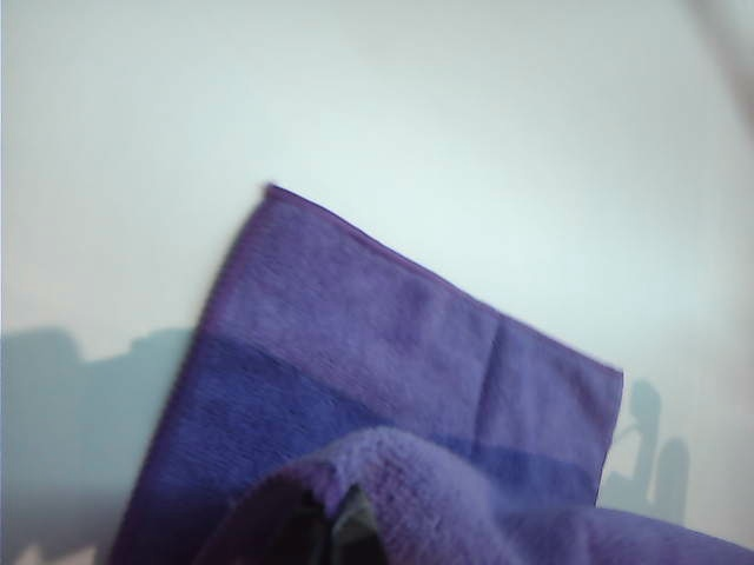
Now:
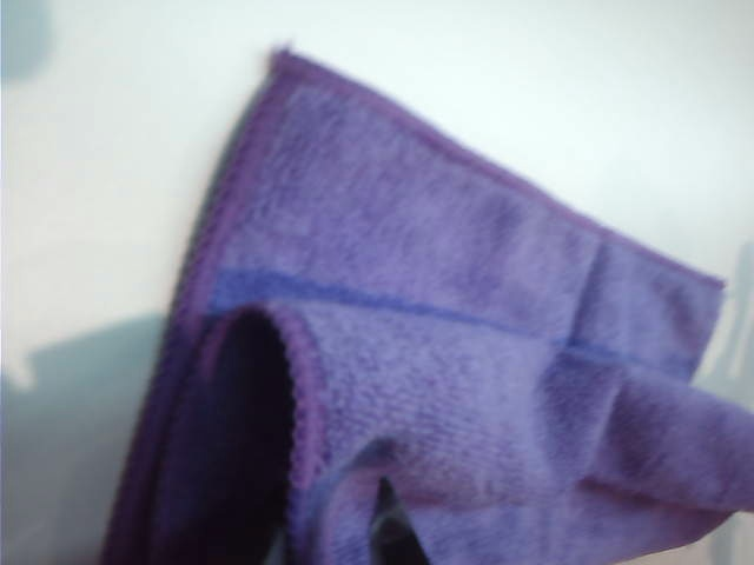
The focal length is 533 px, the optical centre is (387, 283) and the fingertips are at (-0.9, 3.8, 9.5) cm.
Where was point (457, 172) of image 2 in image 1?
[381, 261]
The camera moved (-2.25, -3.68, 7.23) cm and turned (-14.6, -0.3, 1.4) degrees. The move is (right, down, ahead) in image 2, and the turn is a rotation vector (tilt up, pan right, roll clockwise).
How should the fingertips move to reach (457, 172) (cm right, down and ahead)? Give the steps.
In image 1: (381, 261)
Lens distortion: small
Without the rotation = (381, 261) rotated by (14.6, 0.3, -1.4) degrees = (381, 121)
Parallax in x = 381 - 457 = -76 px
Pixels from centre = 381 - 387 = -6 px
Depth = (focal length × move right - pixels from centre × move ahead) / parallax = (533 × (-2.25) - (-6) × 7.23) / (-76) = (-1199.25 - (-43.38)) / (-76) = -1155.87 / (-76) = 15.2 cm
Right of the camera = (x - centre x) × depth / focal length = (457 - 387) × 15.2 / 533 = 2.0 cm
Down from the camera = (y - centre y) × depth / focal length = (172 - 283) × 15.2 / 533 = -3.2 cm
From the fingertips = (right, down, depth) - fingertips = (2.0, -3.2, 15.2) - (-0.9, 3.8, 9.5) = (2.9, -7.0, 5.7) cm
Between the fingers? no
